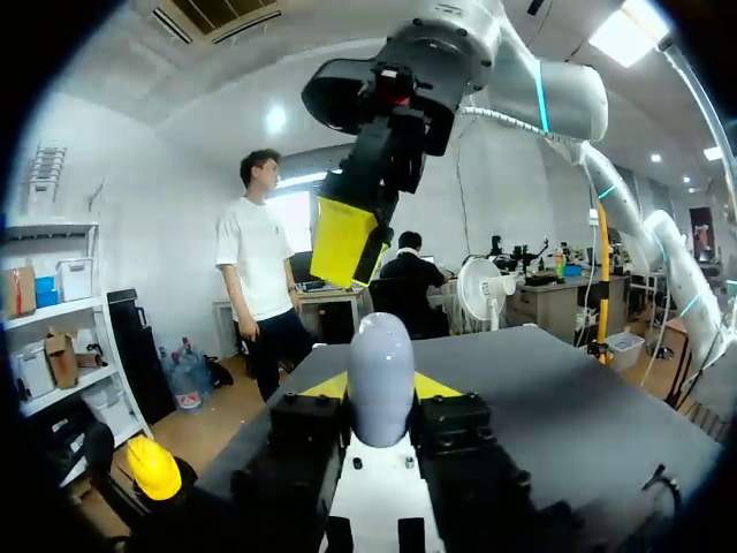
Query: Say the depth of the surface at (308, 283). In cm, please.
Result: Roughly 251.1 centimeters from the viewpoint.
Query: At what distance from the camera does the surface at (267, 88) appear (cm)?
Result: I'd estimate 152.1 centimeters.
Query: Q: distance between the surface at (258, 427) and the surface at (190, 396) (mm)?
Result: Approximately 1705 millimeters.
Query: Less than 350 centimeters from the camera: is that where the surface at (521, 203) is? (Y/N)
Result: Y
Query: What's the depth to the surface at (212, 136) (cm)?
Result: 191.4 centimeters, roughly.
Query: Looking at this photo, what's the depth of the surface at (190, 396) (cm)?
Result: Its depth is about 127.0 centimeters.
